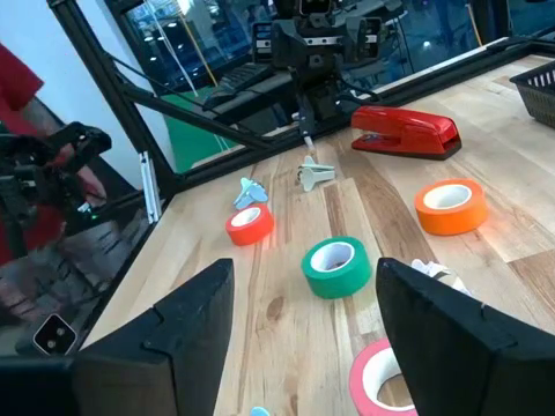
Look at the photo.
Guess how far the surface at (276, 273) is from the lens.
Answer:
0.411 meters.
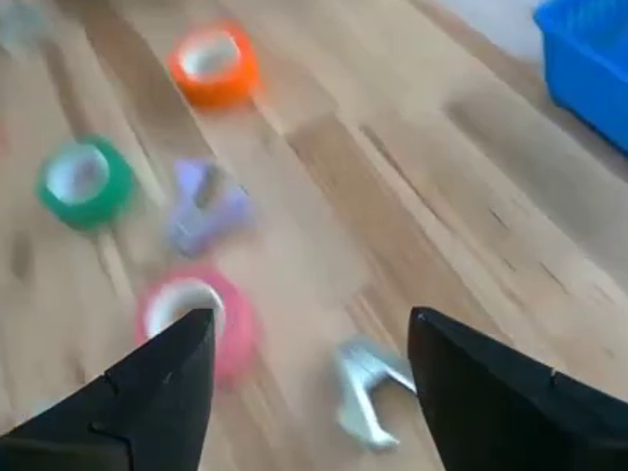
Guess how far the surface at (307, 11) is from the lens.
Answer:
0.398 meters.
